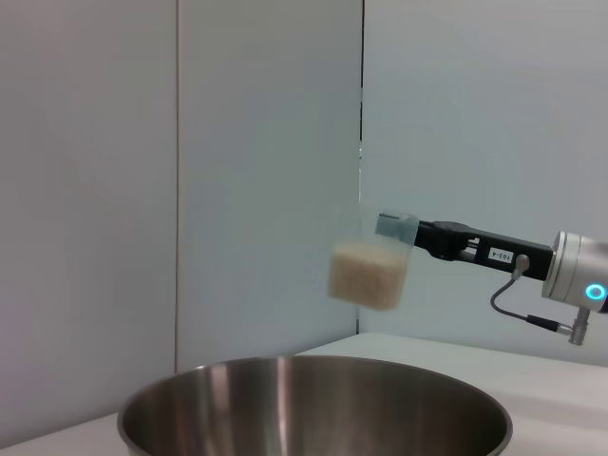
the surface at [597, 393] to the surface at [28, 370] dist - 58.7 cm.
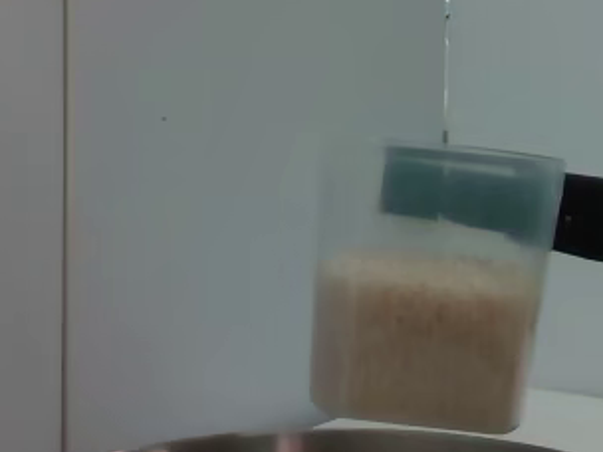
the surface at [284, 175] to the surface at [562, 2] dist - 26.1 cm.
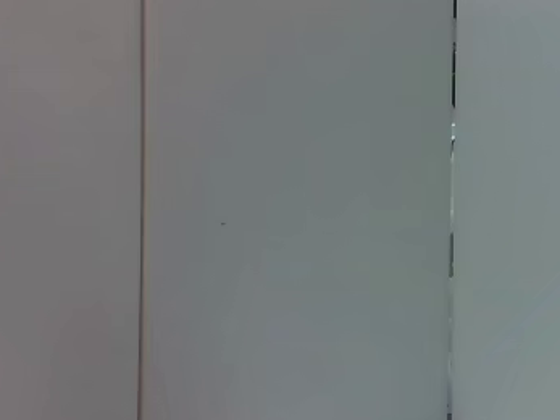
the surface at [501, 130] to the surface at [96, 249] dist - 44.8 cm.
